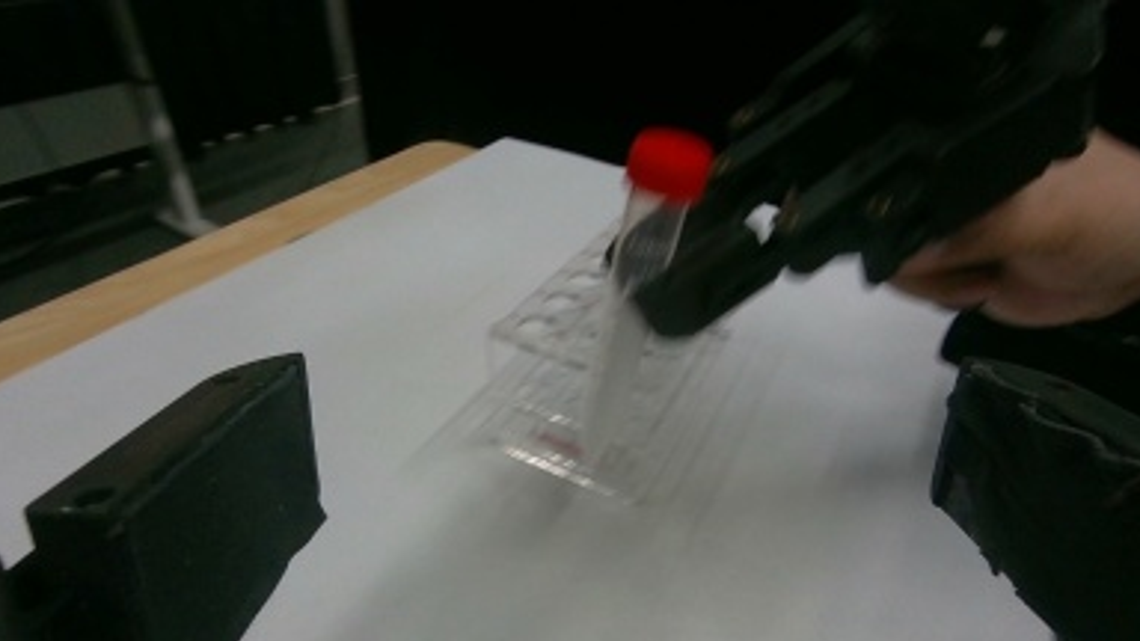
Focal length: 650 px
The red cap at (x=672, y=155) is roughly 2.1 centimetres across.
